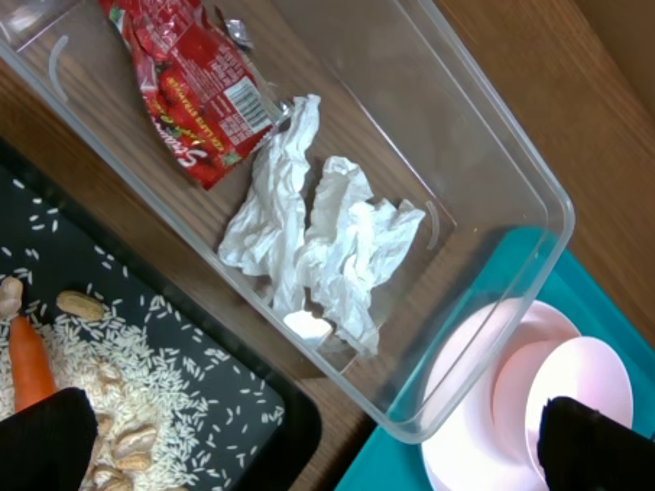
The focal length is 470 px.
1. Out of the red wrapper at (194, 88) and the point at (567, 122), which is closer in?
red wrapper at (194, 88)
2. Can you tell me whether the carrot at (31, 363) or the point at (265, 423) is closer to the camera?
carrot at (31, 363)
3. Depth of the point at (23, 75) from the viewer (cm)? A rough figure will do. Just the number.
23
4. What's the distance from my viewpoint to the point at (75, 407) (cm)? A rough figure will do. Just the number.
9
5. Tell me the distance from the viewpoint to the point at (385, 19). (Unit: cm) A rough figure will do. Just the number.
28
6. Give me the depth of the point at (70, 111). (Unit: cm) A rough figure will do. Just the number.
25
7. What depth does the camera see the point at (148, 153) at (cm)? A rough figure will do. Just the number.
29
